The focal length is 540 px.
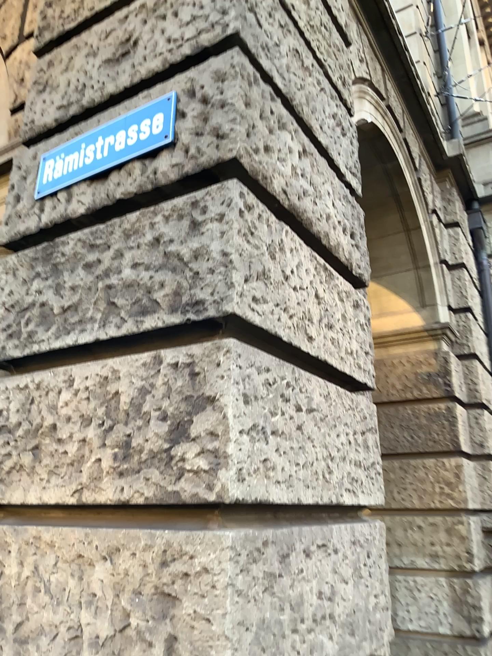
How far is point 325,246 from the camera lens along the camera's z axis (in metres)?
2.27

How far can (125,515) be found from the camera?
167cm

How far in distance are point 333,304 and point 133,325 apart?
88 centimetres

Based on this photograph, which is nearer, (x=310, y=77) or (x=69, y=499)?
(x=69, y=499)

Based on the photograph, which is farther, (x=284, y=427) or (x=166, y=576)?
(x=284, y=427)

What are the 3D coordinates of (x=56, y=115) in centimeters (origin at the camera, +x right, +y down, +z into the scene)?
(-80, -88, 232)

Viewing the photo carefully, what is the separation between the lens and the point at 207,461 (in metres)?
1.43

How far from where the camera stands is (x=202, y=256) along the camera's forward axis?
1641 millimetres

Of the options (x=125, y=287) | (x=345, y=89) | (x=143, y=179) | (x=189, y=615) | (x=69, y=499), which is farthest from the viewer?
(x=345, y=89)

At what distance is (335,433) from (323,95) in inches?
63.9

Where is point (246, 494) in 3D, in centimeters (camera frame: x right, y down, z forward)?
(0, 47, 147)

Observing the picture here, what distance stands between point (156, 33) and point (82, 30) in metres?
0.50

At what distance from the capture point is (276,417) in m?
1.66

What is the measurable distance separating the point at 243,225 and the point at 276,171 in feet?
1.18

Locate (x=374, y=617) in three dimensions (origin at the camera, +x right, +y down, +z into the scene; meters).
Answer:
(0.48, 1.11, 2.04)

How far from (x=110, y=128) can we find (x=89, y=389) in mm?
1001

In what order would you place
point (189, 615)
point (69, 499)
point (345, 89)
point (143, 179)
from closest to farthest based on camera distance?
point (189, 615) → point (69, 499) → point (143, 179) → point (345, 89)

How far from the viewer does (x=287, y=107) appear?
7.13ft

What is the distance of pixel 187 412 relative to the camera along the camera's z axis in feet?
4.95

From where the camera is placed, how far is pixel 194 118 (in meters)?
1.83

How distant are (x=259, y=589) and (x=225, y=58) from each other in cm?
167

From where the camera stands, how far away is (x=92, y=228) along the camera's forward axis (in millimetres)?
2000

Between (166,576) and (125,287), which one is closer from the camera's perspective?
(166,576)
